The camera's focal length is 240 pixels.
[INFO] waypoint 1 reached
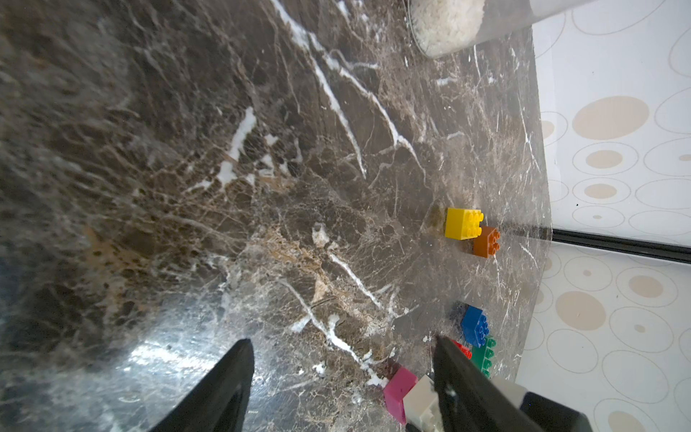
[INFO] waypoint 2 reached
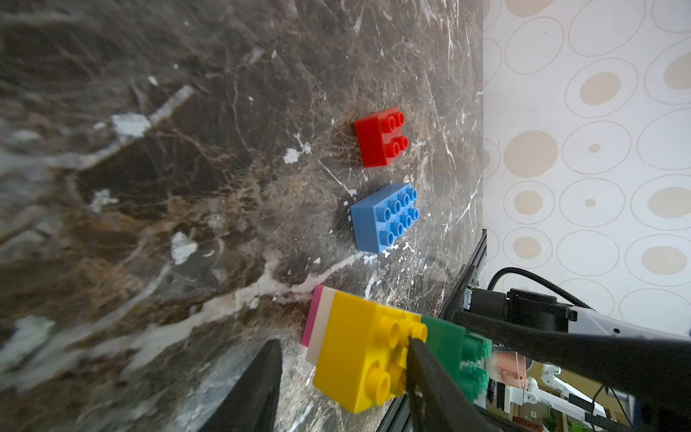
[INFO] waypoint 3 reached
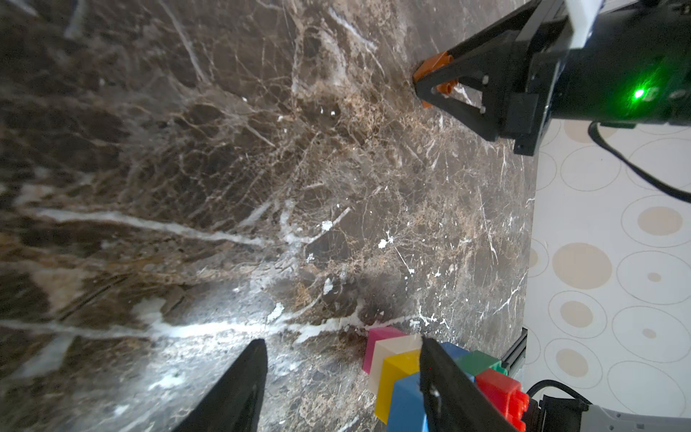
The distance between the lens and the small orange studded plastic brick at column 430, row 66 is 21.2 cm.
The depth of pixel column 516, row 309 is 56.6 cm.
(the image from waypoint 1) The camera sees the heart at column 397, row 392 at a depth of 22.7 cm.
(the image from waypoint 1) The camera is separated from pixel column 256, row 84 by 12.3 cm.
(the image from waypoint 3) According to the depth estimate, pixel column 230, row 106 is 11.8 cm from the camera.
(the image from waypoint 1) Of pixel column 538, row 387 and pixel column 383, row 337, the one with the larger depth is pixel column 538, row 387.
